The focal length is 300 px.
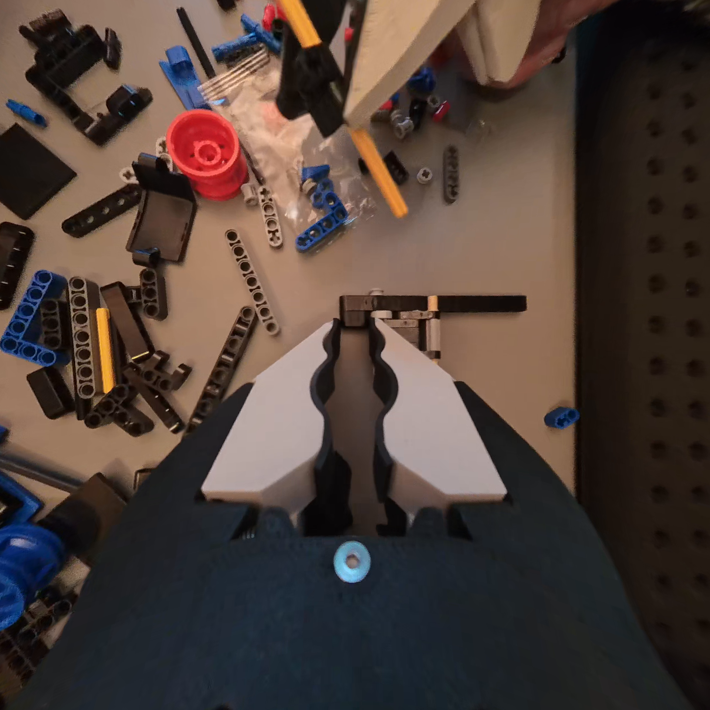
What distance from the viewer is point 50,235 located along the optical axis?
0.461ft

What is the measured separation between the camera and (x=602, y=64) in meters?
0.170

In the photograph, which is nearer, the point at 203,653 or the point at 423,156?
the point at 203,653

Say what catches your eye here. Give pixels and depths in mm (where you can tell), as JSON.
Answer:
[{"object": "grey worktop", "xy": [499, 238], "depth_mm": 170}, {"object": "red plastic wheel hub", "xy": [207, 154], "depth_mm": 142}, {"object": "clear plastic bag", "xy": [292, 154]}]

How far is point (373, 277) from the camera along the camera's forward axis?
0.525ft

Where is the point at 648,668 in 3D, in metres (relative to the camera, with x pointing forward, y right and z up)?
(0.042, 0.041, -0.044)

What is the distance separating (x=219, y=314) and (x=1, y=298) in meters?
0.091

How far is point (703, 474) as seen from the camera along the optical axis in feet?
0.507

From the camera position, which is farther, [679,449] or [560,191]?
[560,191]

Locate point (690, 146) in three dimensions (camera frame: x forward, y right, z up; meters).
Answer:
(0.166, 0.187, 0.116)

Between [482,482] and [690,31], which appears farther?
[690,31]

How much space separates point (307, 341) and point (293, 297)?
4.9 cm

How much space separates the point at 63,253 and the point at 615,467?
292 millimetres

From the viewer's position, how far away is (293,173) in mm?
152

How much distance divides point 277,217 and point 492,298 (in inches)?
4.75

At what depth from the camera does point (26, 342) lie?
0.130 metres

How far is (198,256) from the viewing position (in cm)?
14.9

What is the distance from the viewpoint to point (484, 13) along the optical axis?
3.20 inches
